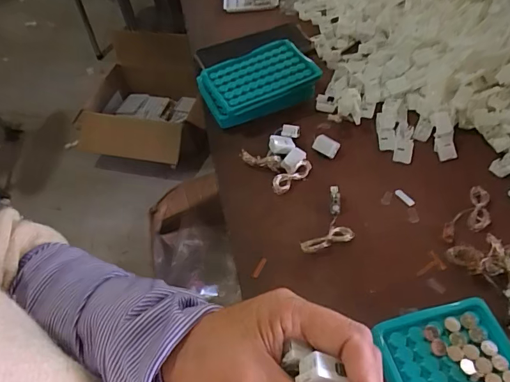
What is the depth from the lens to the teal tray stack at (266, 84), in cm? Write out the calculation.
Edge pixels: (206, 105), (314, 62)
True size parallel to the image plane: about 15.5 cm
Apparent size = sqrt((314 - 206)^2 + (105 - 62)^2) = 116 px
Focal length: about 420 px
Distance from the camera = focal length * true size / apparent size = 420 * 15.5 / 116 = 56.1 cm
